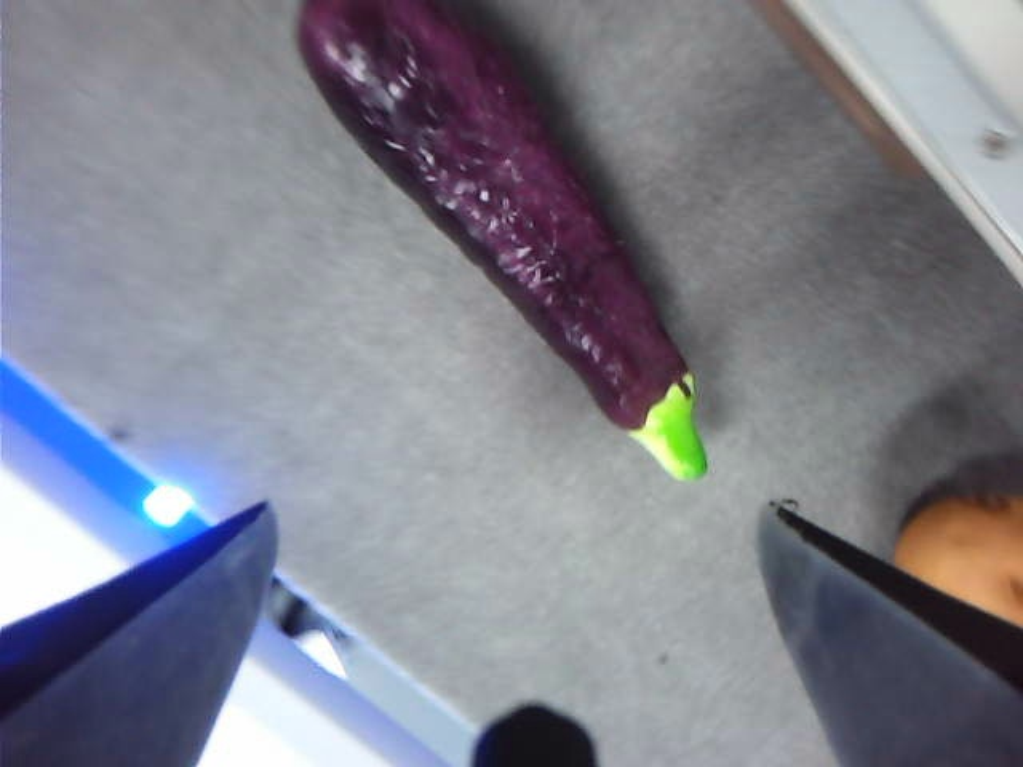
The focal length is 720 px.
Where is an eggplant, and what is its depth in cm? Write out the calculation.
Location: (494, 206)
Endpoints: (475, 263), (574, 172)
Apparent size = √((574 - 475)² + (263 - 172)²) = 134 px
Physical size ≈ 3.8 cm
Depth = focal length · physical size / apparent size = 720 · 3.8 / 134 = 20.4 cm
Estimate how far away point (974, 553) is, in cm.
21.6
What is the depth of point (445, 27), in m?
0.19
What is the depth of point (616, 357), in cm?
21.0
